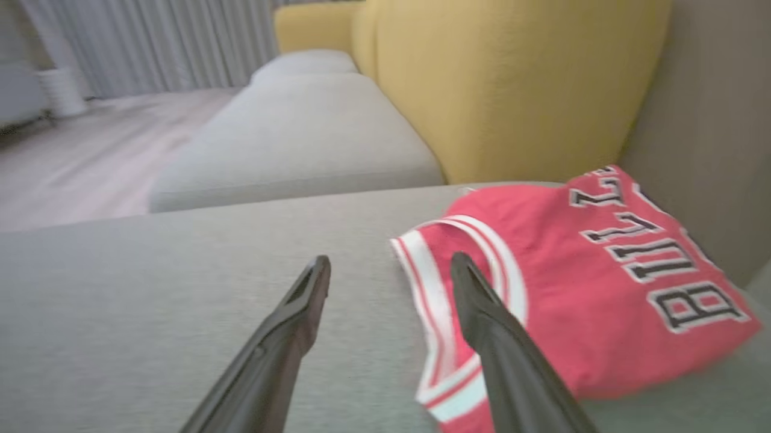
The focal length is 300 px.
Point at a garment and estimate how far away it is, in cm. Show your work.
Pixel: (590, 289)
Opposite edges: (537, 185), (598, 397)
Apparent span = √((598 - 537)² + (397 - 185)²) = 221 px
Physical span ≈ 13.6 cm
Distance from the camera = focal length × physical span / apparent span = 300 × 13.6 / 221 = 18.5 cm
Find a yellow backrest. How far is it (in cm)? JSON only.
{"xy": [512, 91], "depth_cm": 45.0}
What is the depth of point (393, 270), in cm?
25.7
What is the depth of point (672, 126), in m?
0.47
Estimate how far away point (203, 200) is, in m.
0.50
